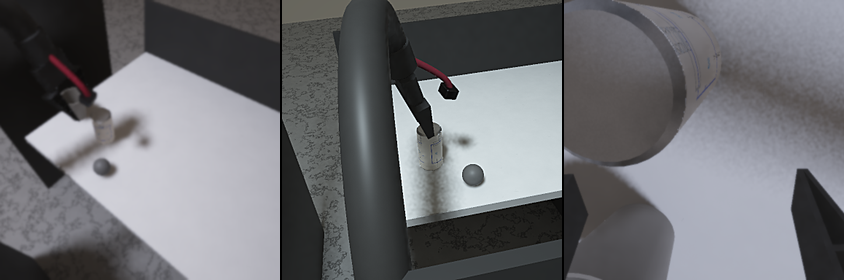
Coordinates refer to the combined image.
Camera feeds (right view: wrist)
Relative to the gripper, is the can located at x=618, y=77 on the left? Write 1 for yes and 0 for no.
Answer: 1
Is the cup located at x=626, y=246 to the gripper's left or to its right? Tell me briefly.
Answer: To center on the cup located at x=626, y=246, the arm must translate left.
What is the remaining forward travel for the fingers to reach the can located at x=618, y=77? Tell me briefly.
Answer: The gripper's remaining advance to be level with the can located at x=618, y=77 is 0.042 m.
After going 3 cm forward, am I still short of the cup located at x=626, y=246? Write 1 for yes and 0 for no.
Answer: 1
